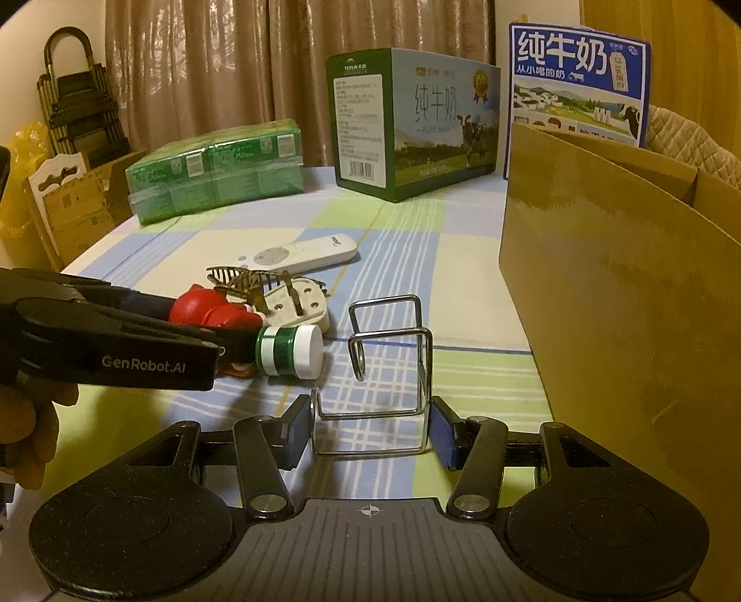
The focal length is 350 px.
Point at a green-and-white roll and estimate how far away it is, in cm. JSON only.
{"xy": [284, 352], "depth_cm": 18.1}
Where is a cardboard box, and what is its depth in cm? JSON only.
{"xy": [412, 118], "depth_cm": 37.3}
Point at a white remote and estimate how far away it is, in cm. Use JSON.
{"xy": [302, 255], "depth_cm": 29.0}
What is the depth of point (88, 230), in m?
0.853
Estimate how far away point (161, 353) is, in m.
0.107
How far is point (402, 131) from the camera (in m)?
0.373
